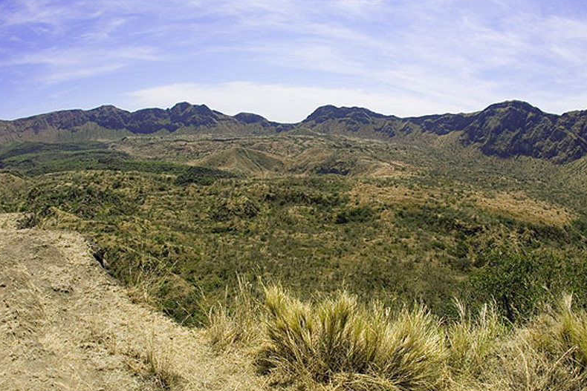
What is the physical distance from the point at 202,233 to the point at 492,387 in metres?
37.0

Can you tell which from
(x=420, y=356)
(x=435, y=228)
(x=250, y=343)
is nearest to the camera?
(x=420, y=356)

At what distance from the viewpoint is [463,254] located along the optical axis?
32861 mm

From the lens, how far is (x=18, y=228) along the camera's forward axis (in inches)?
404

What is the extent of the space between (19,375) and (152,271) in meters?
3.35

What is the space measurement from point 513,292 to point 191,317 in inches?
499

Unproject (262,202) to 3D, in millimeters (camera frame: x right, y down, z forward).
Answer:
(-3944, 930, 48996)

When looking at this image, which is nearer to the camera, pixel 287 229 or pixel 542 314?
pixel 542 314

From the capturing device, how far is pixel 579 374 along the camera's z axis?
11.8 ft

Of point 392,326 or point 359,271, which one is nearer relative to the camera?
point 392,326

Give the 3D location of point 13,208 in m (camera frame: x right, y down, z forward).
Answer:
(-29.84, 1.41, 40.84)

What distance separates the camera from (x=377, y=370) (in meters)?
3.92

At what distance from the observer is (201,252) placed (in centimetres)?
3264

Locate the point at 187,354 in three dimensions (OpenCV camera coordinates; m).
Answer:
(-1.31, 1.97, 4.64)

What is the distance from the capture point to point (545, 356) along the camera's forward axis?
12.6 feet

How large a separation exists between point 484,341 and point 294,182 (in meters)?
61.2

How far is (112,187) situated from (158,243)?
2525 cm

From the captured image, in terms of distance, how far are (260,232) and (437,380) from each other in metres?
36.2

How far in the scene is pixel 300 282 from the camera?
24041 millimetres

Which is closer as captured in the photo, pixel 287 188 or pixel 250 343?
pixel 250 343

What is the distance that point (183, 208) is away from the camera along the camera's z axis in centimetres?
4740

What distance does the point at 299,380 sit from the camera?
12.8 ft

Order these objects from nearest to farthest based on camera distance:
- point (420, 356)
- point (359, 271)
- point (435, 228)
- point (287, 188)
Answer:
point (420, 356), point (359, 271), point (435, 228), point (287, 188)
